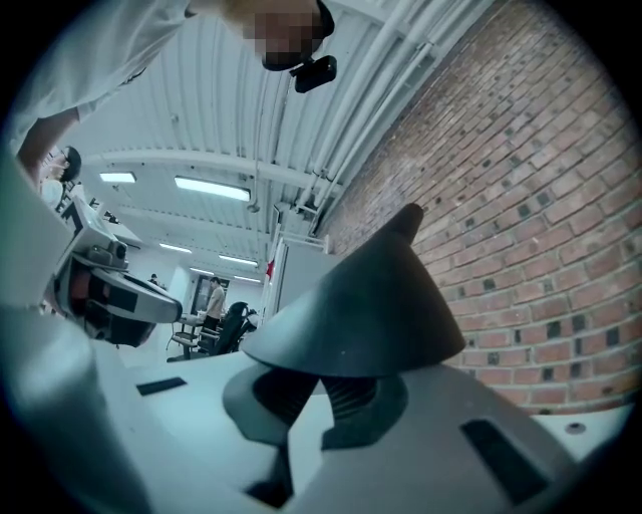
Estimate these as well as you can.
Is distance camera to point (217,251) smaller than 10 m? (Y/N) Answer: Y
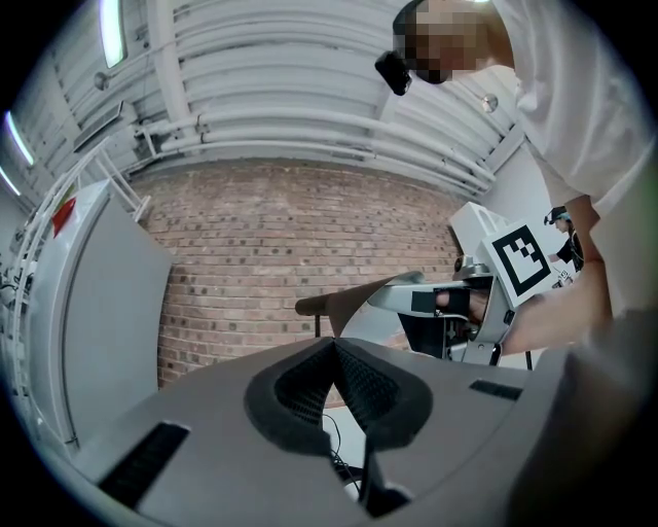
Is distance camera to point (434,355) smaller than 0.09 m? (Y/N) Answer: N
